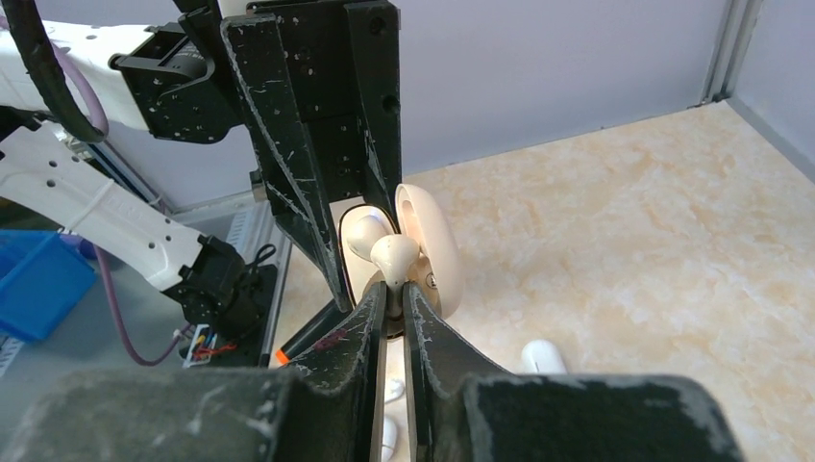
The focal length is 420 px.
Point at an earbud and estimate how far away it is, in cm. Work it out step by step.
Pixel: (366, 231)
Edge pixels: (354, 252), (377, 218)
Apparent span = √((377 − 354)² + (252 − 218)²) = 41 px
Real span ≈ 1.5 cm
Depth = focal length × real span ÷ apparent span = 420 × 1.5 ÷ 41 = 15.4 cm
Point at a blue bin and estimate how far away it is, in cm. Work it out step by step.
Pixel: (46, 273)
Edge pixels: (48, 232), (48, 335)
Apparent span = 335 − 232 = 103 px
Real span ≈ 16.9 cm
Depth = focal length × real span ÷ apparent span = 420 × 16.9 ÷ 103 = 68.9 cm
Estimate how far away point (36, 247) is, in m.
0.663
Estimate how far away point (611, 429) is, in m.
0.031
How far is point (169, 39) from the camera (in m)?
0.283
